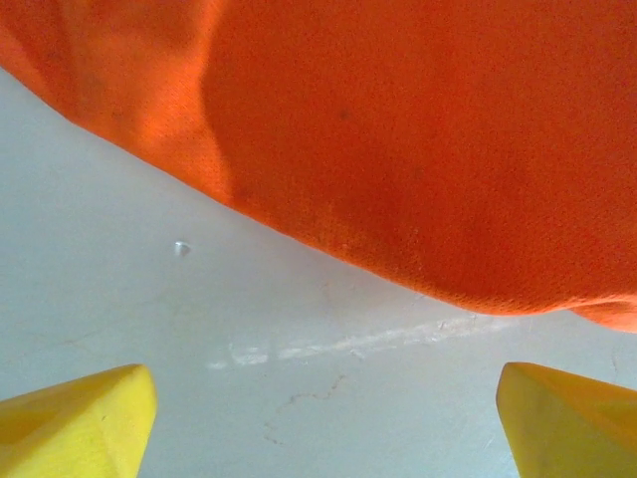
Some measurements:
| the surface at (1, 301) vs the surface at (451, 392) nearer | surface at (1, 301) |
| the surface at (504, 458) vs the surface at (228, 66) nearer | surface at (228, 66) |
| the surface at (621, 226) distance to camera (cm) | 12.8 |
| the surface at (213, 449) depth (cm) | 14.3 |
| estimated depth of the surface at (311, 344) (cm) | 14.1 |
